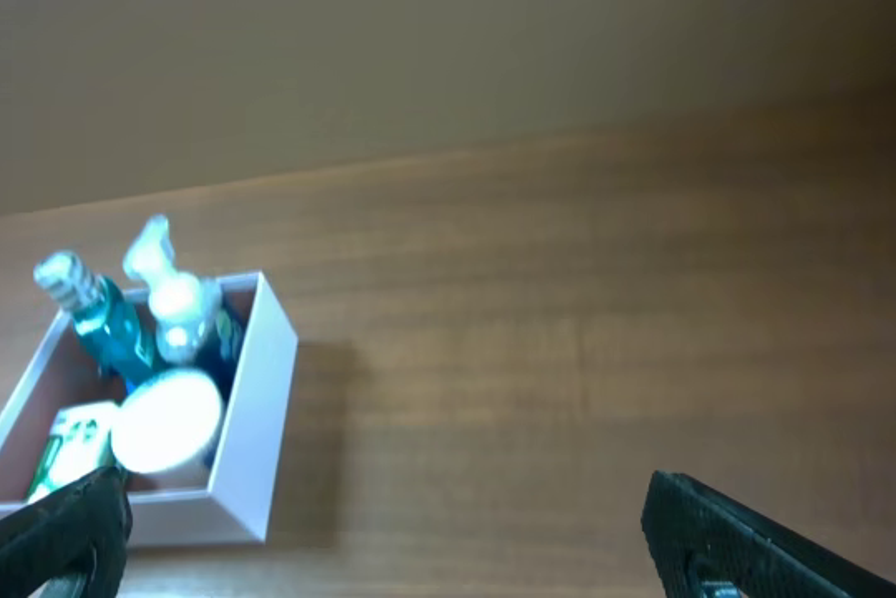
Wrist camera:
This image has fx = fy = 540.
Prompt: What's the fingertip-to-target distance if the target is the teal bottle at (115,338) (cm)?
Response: 37 centimetres.

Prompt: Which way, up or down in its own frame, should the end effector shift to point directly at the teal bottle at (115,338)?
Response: Down.

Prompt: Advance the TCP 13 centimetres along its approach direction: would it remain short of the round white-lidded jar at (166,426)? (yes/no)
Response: Yes.

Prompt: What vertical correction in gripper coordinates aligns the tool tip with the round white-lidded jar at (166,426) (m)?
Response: Down: 0.17 metres.

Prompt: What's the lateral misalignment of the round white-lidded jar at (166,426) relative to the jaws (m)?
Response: Left: 0.17 metres.

